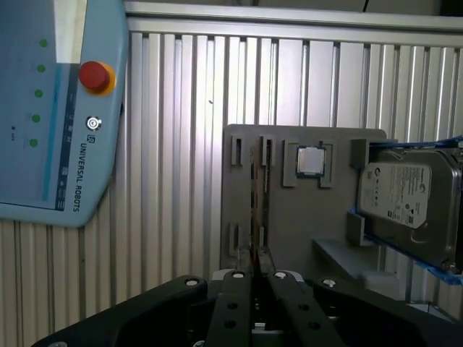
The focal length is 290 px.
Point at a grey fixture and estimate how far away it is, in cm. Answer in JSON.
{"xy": [289, 217], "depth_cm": 36.1}
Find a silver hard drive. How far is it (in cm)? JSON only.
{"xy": [409, 205], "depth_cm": 26.4}
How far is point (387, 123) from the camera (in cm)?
36.6
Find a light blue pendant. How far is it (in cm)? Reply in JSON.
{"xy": [51, 108], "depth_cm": 31.9}
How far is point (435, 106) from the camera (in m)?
0.367
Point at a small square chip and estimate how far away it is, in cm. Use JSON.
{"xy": [312, 160], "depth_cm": 34.6}
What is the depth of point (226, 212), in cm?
35.8
